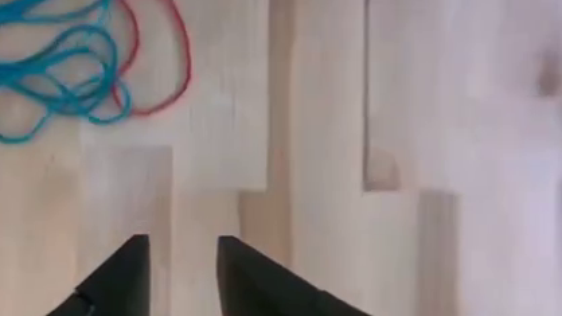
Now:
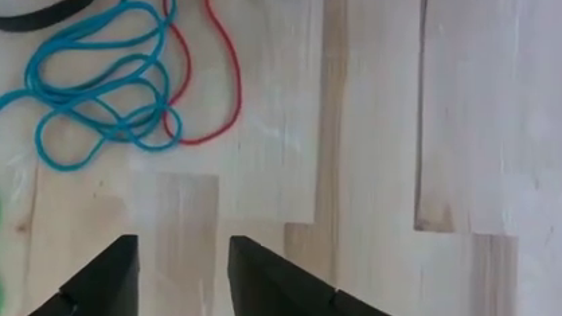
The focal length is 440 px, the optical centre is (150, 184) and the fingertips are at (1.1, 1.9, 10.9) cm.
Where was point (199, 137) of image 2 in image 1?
[150, 108]
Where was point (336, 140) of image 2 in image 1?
[286, 104]
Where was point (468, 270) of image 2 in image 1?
[415, 228]
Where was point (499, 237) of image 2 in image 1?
[444, 194]
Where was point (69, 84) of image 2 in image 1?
[14, 57]
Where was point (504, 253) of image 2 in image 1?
[450, 210]
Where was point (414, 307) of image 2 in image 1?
[364, 268]
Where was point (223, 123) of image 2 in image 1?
[174, 91]
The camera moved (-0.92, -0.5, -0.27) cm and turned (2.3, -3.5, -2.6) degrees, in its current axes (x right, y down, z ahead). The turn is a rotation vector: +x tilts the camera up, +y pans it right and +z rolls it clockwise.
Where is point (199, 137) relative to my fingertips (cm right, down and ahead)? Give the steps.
In image 1: (150, 108)
Lens distortion: small
Without the rotation = (150, 108) rotated by (-2.3, 3.5, 2.6) degrees = (180, 127)
Parallax in x = 180 - 199 = -19 px
Pixels from centre = 180 - 150 = 30 px
Depth = (focal length · move right - pixels from centre · move ahead) / parallax = (440 · (-0.92) - 30 · (-0.27)) / (-19) = (-404.8 - (-8.1)) / (-19) = -396.7 / (-19) = 20.9 cm
Right of the camera = (x - centre x) · depth / focal length = (199 - 150) · 20.9 / 440 = 2.3 cm
Down from the camera = (y - centre y) · depth / focal length = (137 - 184) · 20.9 / 440 = -2.2 cm
Offset = (right, down, depth) - fingertips = (2.3, -2.2, 20.9) - (1.1, 1.9, 10.9) = (1.2, -4.1, 10.0) cm
Between the fingers? no
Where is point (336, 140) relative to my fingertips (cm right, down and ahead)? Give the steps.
In image 1: (286, 104)
Lens distortion: small
Without the rotation = (286, 104) rotated by (-2.3, 3.5, 2.6) degrees = (318, 128)
Parallax in x = 318 - 336 = -18 px
Pixels from centre = 318 - 150 = 168 px
Depth = (focal length · move right - pixels from centre · move ahead) / parallax = (440 · (-0.92) - 168 · (-0.27)) / (-18) = (-404.8 - (-45.36)) / (-18) = -359.44 / (-18) = 20.0 cm
Right of the camera = (x - centre x) · depth / focal length = (336 - 150) · 20.0 / 440 = 8.5 cm
Down from the camera = (y - centre y) · depth / focal length = (140 - 184) · 20.0 / 440 = -2.0 cm
Offset = (right, down, depth) - fingertips = (8.5, -2.0, 20.0) - (1.1, 1.9, 10.9) = (7.4, -3.9, 9.1) cm
Between the fingers? no
